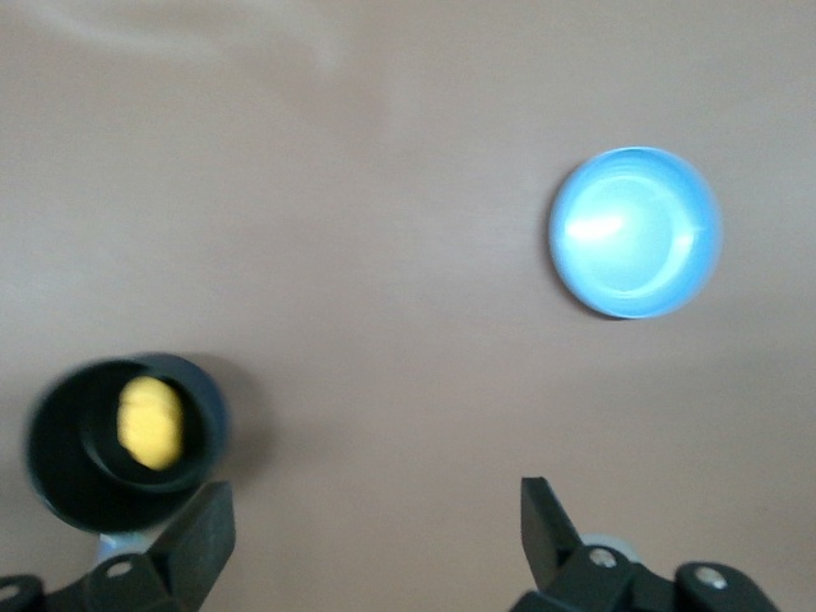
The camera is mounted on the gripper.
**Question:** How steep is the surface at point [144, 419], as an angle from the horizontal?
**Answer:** 4°

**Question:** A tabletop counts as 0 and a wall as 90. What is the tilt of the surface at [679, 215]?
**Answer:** 10°

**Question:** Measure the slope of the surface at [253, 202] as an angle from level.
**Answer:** 0°

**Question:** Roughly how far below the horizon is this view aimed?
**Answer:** 85°

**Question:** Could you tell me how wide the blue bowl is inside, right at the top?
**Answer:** 19 centimetres

